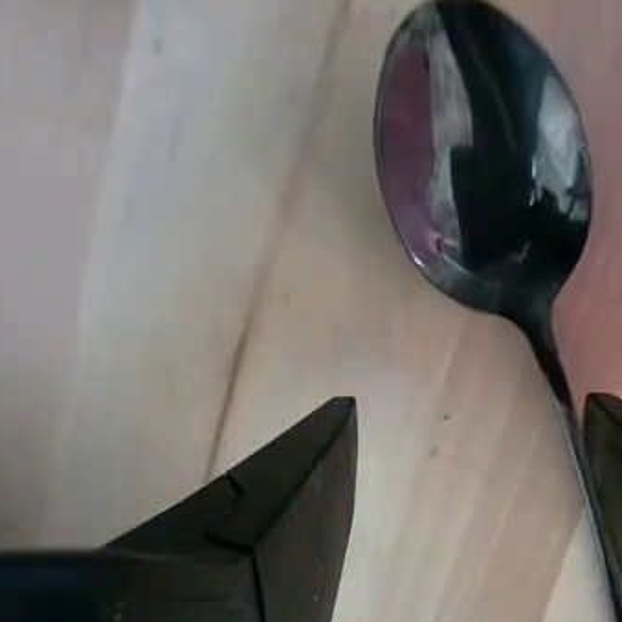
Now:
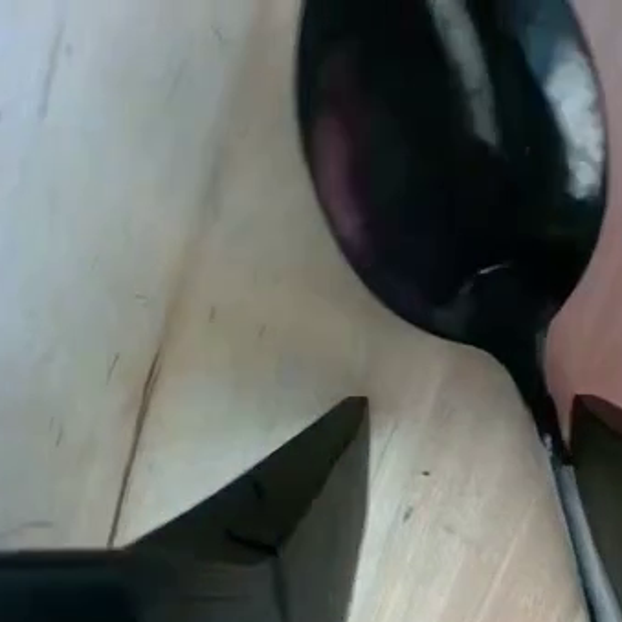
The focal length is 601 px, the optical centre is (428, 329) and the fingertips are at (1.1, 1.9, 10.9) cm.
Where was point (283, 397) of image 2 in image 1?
[338, 363]
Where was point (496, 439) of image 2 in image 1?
[505, 388]
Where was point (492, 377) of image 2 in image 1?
[498, 340]
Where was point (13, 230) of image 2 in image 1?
[144, 241]
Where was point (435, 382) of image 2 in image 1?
[452, 346]
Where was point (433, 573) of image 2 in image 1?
[455, 501]
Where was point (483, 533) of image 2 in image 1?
[495, 466]
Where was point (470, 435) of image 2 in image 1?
[484, 386]
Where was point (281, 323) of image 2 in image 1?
[338, 306]
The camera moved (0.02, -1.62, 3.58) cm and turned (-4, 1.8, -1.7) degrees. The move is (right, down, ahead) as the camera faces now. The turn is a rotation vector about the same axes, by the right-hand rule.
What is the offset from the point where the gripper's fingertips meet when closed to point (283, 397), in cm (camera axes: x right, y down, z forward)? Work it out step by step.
Match in image 1: (338, 363)
Lens distortion: small
With the camera's turn undone = (338, 363) rotated by (4, -1.8, 1.7) degrees = (318, 318)
Parallax in y = 318 - 397 = -79 px
Pixels from centre = 318 - 329 = -11 px
Depth = (focal length × move down - pixels from centre × move ahead) / parallax = (601 × (-1.62) - (-11) × 3.58) / (-79) = (-973.62 - (-39.38)) / (-79) = -934.24 / (-79) = 11.8 cm
Right of the camera = (x - centre x) × depth / focal length = (283 - 428) × 11.8 / 601 = -2.8 cm
Down from the camera = (y - centre y) × depth / focal length = (397 - 329) × 11.8 / 601 = 1.3 cm
From the fingertips = (right, down, depth) - fingertips = (-2.8, 1.3, 11.8) - (1.1, 1.9, 10.9) = (-3.9, -0.6, 0.9) cm
Would the fingertips close on that exact spot? maybe
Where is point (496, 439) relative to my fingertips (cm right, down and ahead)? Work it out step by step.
Match in image 1: (505, 388)
Lens distortion: small
With the camera's turn undone = (505, 388) rotated by (4, -1.8, 1.7) degrees = (484, 348)
Parallax in y = 348 - 439 = -91 px
Pixels from centre = 348 - 329 = 19 px
Depth = (focal length × move down - pixels from centre × move ahead) / parallax = (601 × (-1.62) - 19 × 3.58) / (-91) = (-973.62 - 68.02) / (-91) = -1041.64 / (-91) = 11.4 cm
Right of the camera = (x - centre x) × depth / focal length = (496 - 428) × 11.4 / 601 = 1.3 cm
Down from the camera = (y - centre y) × depth / focal length = (439 - 329) × 11.4 / 601 = 2.1 cm
From the fingertips = (right, down, depth) - fingertips = (1.3, 2.1, 11.4) - (1.1, 1.9, 10.9) = (0.2, 0.2, 0.5) cm
Would the fingertips close on that exact spot? yes
